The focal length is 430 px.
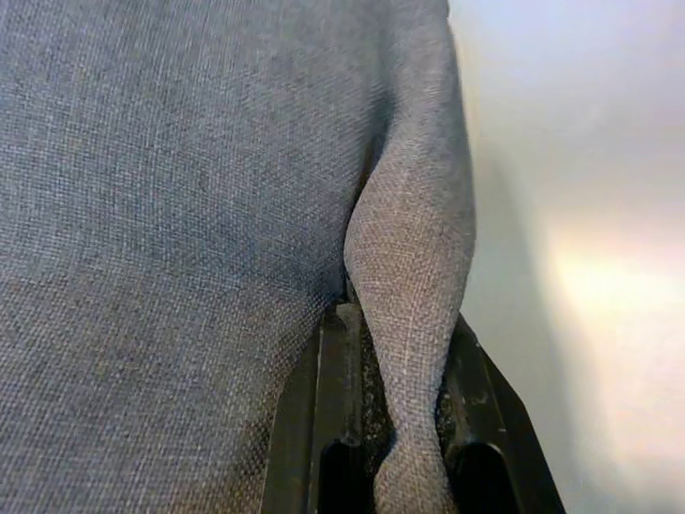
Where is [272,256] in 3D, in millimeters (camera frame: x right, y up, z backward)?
(-16, -1, -98)

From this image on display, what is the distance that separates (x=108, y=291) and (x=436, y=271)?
2.52 inches

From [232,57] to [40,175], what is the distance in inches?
2.05

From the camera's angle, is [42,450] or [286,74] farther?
[286,74]

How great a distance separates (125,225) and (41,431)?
0.130ft

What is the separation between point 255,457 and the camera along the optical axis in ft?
0.261

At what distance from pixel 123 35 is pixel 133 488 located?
0.097 meters

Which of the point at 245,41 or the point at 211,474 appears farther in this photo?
the point at 245,41

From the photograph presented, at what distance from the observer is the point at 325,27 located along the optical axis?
4.85 inches

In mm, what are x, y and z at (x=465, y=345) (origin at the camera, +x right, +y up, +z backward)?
(22, -16, -76)

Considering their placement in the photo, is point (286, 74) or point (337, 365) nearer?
point (337, 365)

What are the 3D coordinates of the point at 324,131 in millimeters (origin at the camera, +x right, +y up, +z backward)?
(-5, 30, -109)

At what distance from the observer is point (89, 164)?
9.0 centimetres

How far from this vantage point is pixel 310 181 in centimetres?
10.4

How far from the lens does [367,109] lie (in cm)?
11.7

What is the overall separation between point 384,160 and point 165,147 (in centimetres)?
5.0

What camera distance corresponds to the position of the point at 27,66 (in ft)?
0.312

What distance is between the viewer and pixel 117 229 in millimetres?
89

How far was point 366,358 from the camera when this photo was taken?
76mm

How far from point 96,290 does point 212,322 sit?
0.076ft

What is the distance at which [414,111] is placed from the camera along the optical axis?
111mm
